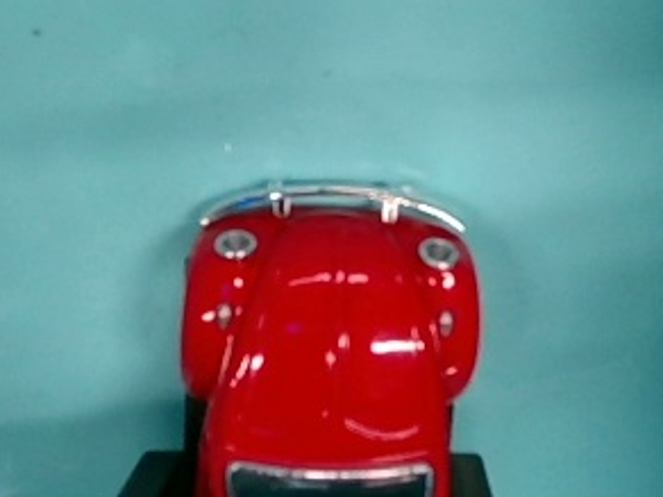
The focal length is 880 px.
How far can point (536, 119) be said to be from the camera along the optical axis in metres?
0.147

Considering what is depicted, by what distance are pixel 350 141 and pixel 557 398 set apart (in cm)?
7.1

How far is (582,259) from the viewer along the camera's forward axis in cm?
16.2

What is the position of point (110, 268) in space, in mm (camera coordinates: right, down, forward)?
(-37, 3, 151)

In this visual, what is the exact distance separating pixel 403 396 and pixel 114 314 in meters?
0.058

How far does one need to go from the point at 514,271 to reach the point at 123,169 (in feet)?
0.235

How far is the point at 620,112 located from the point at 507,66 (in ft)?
0.075

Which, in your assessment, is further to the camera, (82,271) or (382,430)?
(82,271)

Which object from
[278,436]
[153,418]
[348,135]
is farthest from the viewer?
[153,418]

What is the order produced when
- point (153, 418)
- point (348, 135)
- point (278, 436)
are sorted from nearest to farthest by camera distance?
1. point (278, 436)
2. point (348, 135)
3. point (153, 418)

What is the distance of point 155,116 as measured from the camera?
0.139 metres

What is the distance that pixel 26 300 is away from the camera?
0.152 meters

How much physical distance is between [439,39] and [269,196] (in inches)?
1.48

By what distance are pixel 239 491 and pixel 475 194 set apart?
6.5 cm

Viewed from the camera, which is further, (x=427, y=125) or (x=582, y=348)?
(x=582, y=348)

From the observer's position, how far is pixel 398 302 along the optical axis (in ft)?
0.415

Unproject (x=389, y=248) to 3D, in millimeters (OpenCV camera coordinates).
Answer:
(9, 0, 131)

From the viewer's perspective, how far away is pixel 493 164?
150mm

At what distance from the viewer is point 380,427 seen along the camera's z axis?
12.1 cm

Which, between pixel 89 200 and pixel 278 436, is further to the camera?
pixel 89 200

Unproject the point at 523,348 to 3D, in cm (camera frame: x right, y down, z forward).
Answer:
(3.7, 1.9, 17.0)

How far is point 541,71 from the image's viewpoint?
14.3 centimetres

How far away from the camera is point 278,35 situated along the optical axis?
0.135m
